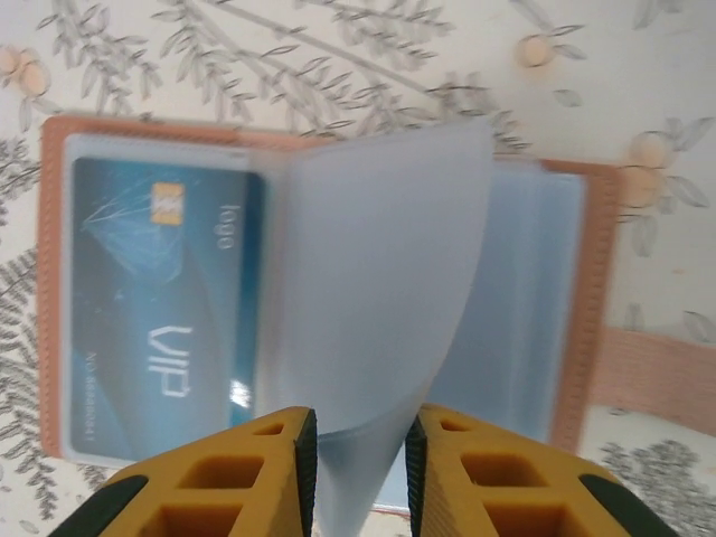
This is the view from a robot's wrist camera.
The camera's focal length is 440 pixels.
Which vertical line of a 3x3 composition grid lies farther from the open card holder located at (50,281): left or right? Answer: right
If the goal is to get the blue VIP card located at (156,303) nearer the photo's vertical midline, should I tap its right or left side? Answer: left
